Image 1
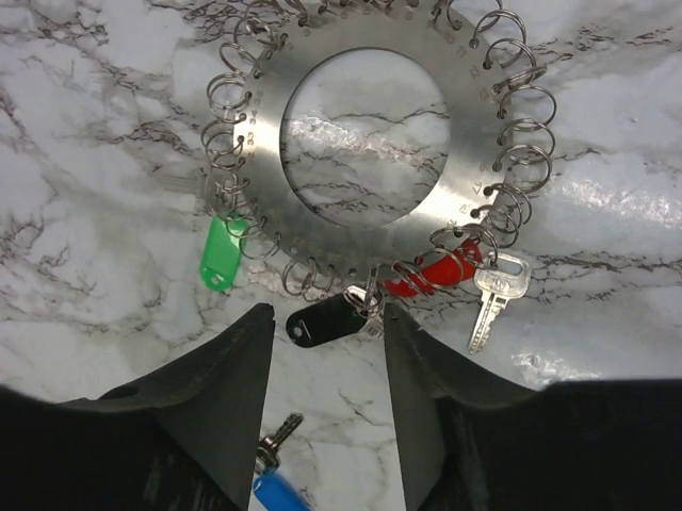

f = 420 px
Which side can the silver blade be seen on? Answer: right
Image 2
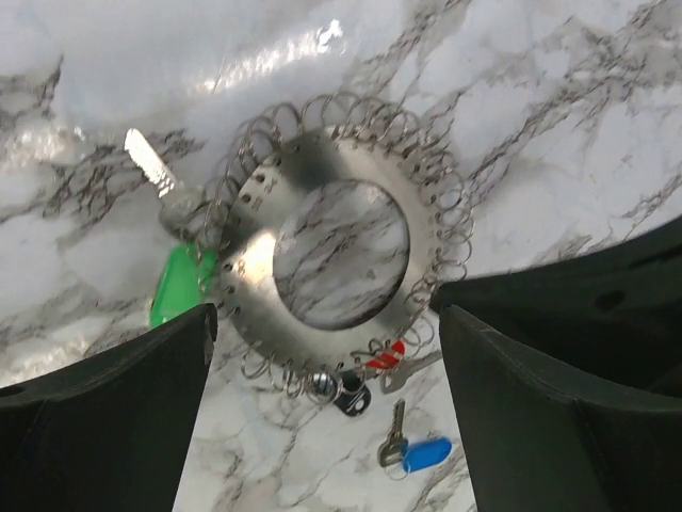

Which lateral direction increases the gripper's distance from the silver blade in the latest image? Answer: right
